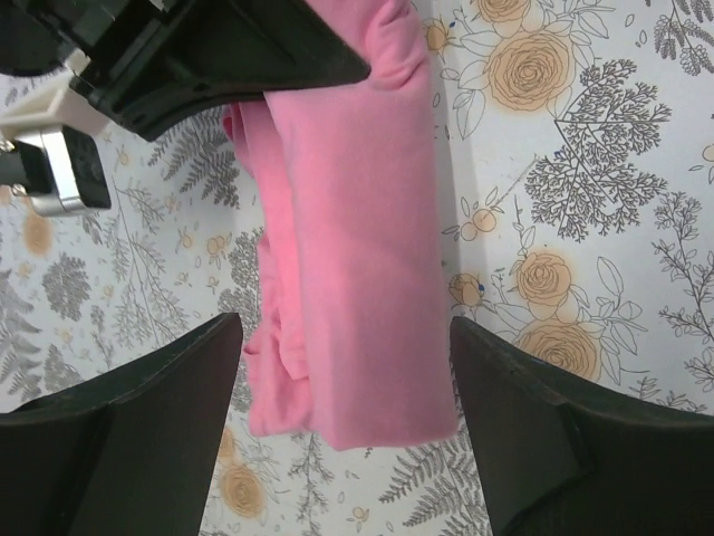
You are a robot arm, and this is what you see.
**How far is point (x=456, y=42) from me, looking through this camera?**
9.2 inches

**Report the depth value at point (x=351, y=109).**
8.1 inches

**What's the z-distance of point (x=212, y=276) from the camera?**
12.3 inches

**How far from point (x=697, y=322) is point (x=644, y=379)?**
1.4 inches

**Let me check the distance from point (x=212, y=276) to point (x=453, y=220).**
6.8 inches

